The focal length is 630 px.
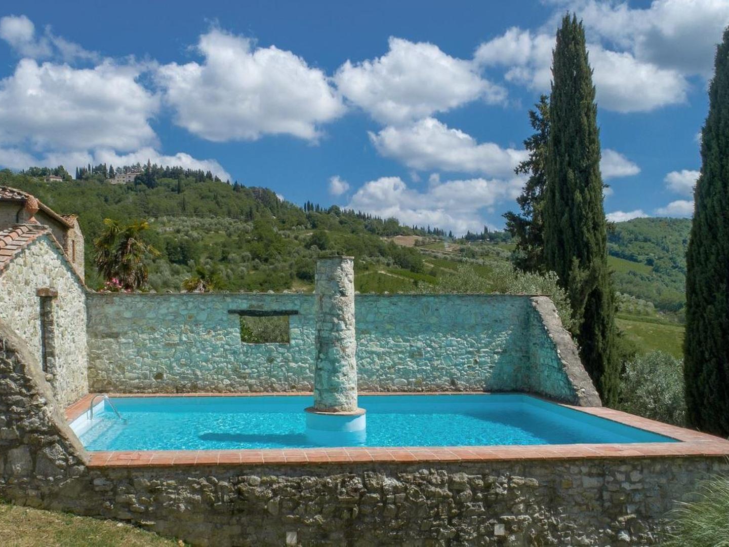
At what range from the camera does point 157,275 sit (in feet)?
127

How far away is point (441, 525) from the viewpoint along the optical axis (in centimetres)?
706

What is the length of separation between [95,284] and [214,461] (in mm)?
30058

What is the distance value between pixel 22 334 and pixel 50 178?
71.0 m

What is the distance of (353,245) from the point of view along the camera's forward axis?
190ft

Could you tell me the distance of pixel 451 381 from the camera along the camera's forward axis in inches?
577

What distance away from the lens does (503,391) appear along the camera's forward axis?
14.8 metres

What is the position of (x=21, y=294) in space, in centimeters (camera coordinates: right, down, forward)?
(-481, 29, 854)

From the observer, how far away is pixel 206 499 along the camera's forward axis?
6503mm

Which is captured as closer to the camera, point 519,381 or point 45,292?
point 45,292

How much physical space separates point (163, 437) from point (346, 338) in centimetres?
360

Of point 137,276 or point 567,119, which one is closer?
point 567,119

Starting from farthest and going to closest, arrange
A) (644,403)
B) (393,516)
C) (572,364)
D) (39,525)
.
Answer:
(644,403)
(572,364)
(393,516)
(39,525)

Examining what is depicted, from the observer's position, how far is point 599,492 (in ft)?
24.5

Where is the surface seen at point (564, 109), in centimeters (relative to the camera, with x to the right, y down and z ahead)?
(555, -458, 1791)

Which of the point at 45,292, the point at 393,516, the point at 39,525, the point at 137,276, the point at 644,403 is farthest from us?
the point at 137,276

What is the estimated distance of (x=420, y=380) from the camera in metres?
14.5

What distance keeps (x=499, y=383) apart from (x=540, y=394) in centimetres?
102

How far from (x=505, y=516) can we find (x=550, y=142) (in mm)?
13278

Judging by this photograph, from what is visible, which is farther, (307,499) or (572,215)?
(572,215)

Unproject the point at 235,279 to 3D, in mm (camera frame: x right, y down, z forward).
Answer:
(-9225, 419, 44503)

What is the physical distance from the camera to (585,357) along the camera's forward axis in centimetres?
1657

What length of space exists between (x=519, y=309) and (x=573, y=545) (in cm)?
785
